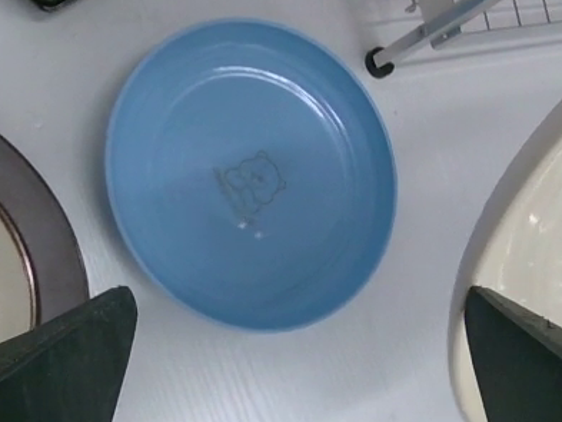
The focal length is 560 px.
Can you tell me which way the gripper should slide sideways to line up with the blue plate @ <250, 173>?
(1) left (2) right
1

After the gripper moves 8 centimetres in its pointing direction, are the fingertips beyond the point level with the blue plate @ <250, 173>?
(1) No (2) Yes
1

